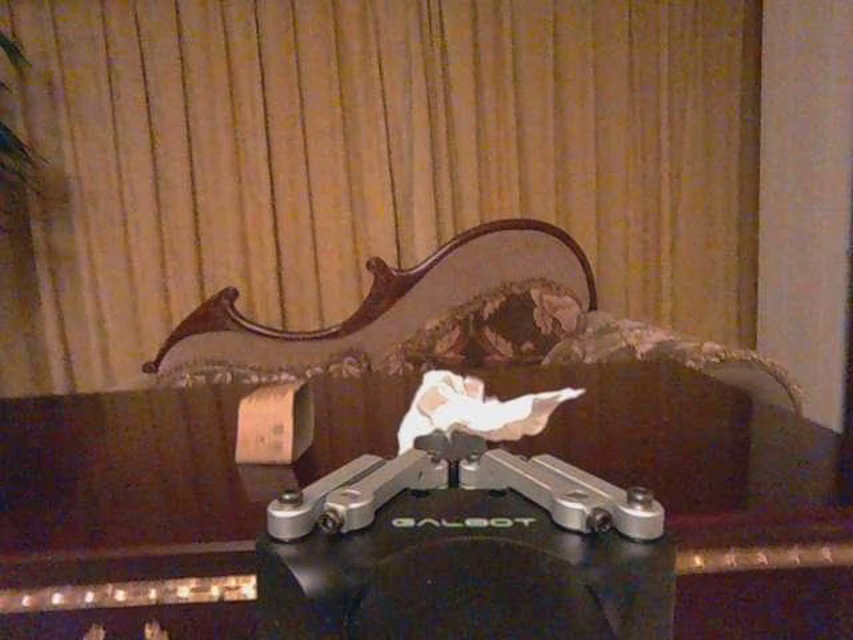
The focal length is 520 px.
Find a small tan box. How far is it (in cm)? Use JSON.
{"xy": [276, 414], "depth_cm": 48.1}
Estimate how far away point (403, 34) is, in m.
2.301
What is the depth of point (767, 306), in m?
2.041
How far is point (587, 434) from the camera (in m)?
0.499
